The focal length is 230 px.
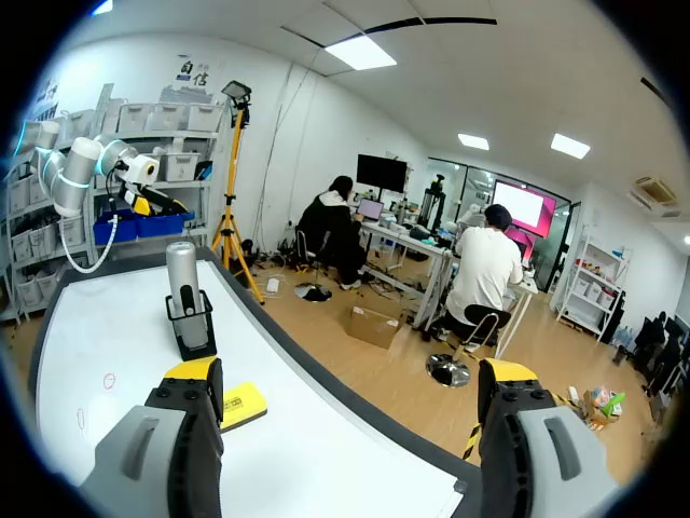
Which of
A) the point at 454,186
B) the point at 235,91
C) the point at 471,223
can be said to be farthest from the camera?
the point at 454,186

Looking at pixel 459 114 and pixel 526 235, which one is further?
pixel 459 114

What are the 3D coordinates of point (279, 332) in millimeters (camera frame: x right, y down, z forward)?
(-148, 144, 444)

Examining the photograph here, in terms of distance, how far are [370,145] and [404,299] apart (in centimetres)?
279.4

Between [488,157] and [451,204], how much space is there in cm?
159.5

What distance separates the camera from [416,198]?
18.151 feet

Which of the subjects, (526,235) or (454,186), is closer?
(526,235)

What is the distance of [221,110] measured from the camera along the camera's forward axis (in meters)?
1.35

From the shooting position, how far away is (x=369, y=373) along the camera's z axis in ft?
4.51

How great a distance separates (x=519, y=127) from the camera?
2.31 metres

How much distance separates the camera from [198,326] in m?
0.30

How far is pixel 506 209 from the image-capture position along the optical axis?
1240 mm

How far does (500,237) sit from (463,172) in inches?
179.08

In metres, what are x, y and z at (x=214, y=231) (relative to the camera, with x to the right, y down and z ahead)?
(-1.501, -0.358, 2.165)

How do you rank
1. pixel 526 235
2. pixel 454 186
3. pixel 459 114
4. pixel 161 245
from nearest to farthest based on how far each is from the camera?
pixel 526 235, pixel 161 245, pixel 459 114, pixel 454 186

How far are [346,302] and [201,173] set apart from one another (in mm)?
1811

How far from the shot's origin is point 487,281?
1.15 meters

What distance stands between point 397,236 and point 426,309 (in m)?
0.70

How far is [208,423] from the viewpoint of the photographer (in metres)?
0.05

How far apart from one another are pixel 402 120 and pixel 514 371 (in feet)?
16.11

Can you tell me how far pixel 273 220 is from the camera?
2785 mm

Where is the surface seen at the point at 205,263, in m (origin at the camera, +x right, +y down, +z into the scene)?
(-0.479, -0.001, 0.643)

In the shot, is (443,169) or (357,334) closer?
(357,334)
